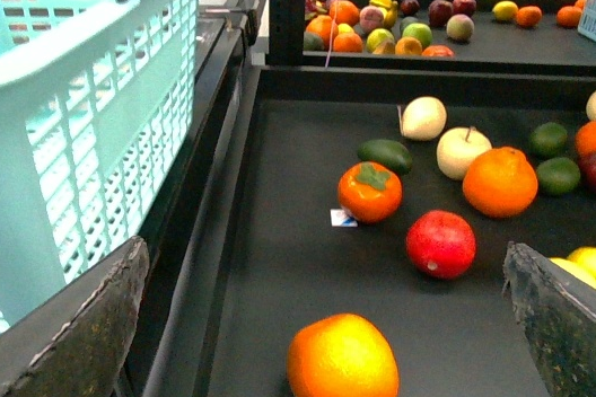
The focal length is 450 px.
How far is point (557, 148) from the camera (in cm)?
78.4
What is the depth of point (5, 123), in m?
0.17
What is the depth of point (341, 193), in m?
0.64
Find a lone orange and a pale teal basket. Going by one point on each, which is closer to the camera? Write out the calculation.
Lone orange: pixel (342, 361), depth: about 37.2 cm
Pale teal basket: pixel (50, 87), depth: about 19.5 cm
Depths: 19.5 < 37.2
Closer: pale teal basket
